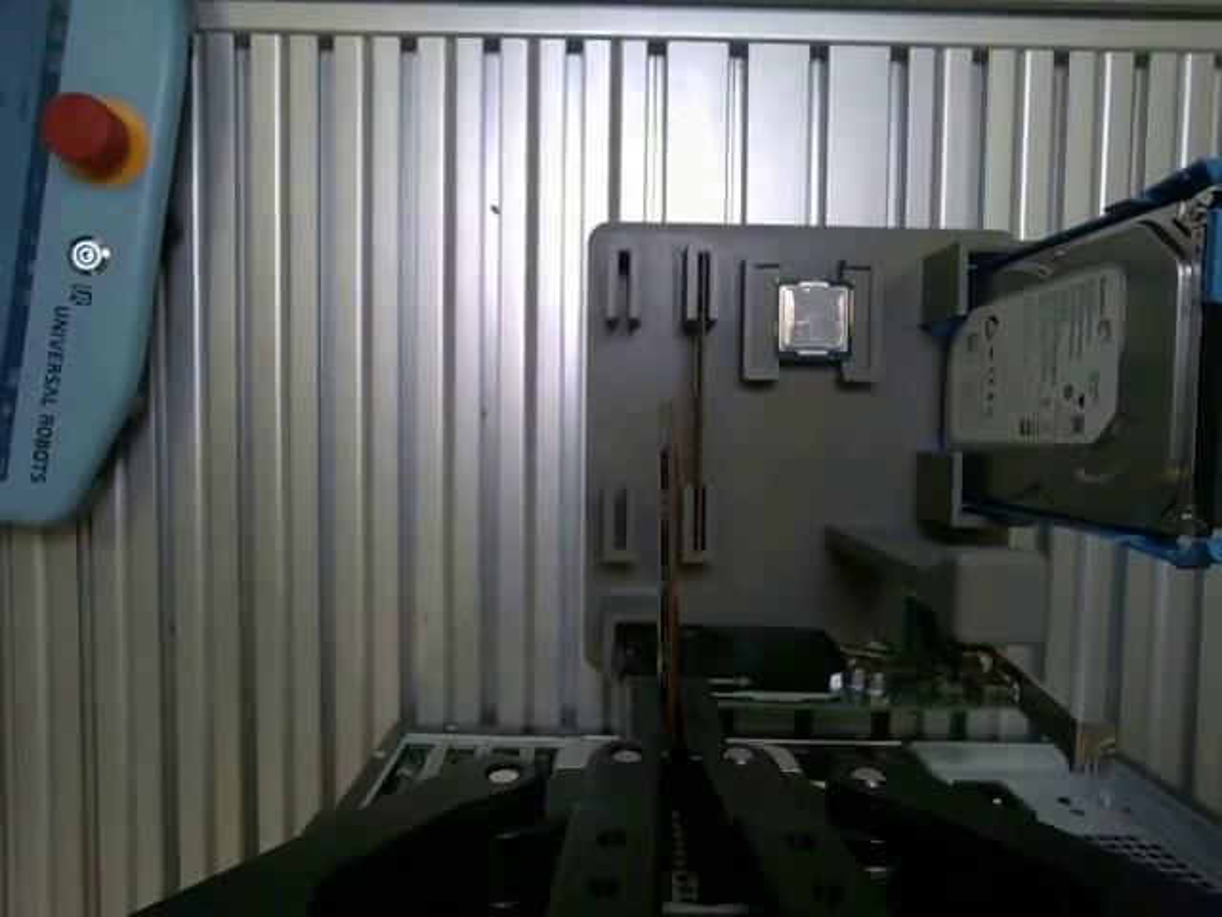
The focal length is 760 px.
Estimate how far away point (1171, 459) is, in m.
0.222
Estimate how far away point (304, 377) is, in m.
0.365
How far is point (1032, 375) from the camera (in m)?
0.289
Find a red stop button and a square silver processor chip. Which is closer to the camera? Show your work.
Red stop button: at (86, 134), depth ≈ 30.7 cm
Square silver processor chip: at (812, 306), depth ≈ 34.7 cm
Compare the depths: 30.7 < 34.7
Closer to the camera: red stop button
